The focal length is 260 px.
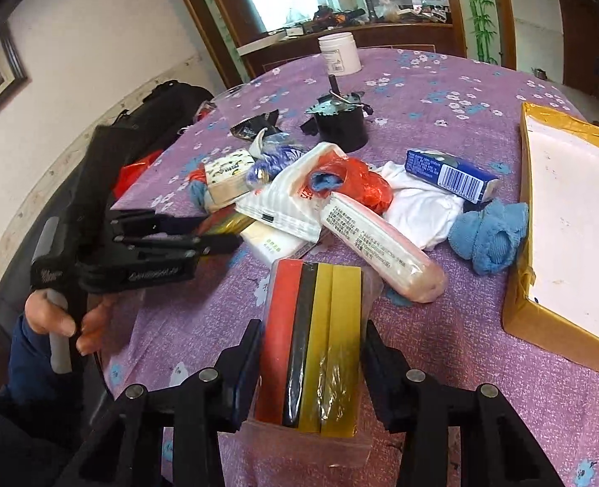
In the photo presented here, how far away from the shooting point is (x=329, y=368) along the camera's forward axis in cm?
9.7

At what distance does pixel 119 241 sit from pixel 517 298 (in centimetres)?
25.3

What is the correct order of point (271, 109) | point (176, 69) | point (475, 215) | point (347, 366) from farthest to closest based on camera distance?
1. point (176, 69)
2. point (271, 109)
3. point (475, 215)
4. point (347, 366)

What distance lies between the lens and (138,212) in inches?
8.42

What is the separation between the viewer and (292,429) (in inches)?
3.26

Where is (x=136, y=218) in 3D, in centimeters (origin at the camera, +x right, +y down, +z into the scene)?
(-14.9, -2.5, 20.0)

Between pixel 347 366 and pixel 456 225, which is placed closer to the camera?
pixel 347 366

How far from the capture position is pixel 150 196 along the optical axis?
0.396m

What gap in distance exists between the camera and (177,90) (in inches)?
49.36

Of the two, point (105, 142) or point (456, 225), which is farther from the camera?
point (456, 225)

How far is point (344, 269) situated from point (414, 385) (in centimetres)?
6.7

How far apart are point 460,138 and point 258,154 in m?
0.237

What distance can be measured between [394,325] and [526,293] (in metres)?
0.082

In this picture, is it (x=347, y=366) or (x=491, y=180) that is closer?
(x=347, y=366)

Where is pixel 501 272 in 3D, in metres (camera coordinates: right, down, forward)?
(0.141, 0.018, 0.137)

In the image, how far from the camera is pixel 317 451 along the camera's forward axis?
0.091 metres

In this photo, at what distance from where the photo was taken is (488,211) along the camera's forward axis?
5.14 inches

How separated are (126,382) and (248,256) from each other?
0.548 ft

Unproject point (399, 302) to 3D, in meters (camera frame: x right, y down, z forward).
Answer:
(0.064, 0.037, 0.153)

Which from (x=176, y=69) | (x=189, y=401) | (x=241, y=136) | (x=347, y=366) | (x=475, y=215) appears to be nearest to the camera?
(x=189, y=401)

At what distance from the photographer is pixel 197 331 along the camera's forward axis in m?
0.185

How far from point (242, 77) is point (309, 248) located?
6.142 ft

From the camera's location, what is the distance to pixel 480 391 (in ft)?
0.189
